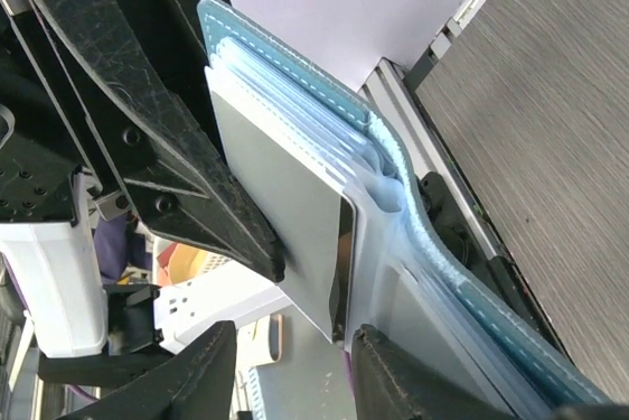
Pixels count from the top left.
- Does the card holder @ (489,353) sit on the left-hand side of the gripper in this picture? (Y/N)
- N
